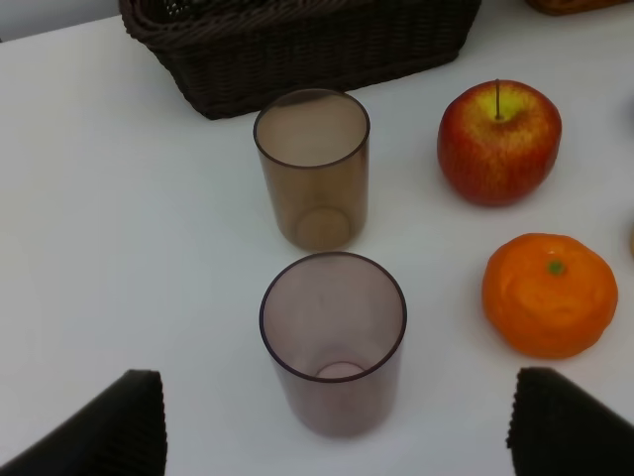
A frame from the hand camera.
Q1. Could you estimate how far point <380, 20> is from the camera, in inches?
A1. 19.1 inches or so.

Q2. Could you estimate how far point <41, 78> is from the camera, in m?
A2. I'd estimate 0.547 metres.

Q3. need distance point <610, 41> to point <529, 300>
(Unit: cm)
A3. Around 34.2 centimetres, point to point.

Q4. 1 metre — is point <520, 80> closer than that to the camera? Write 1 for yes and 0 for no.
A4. 1

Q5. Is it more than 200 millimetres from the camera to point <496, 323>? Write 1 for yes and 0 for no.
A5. 1

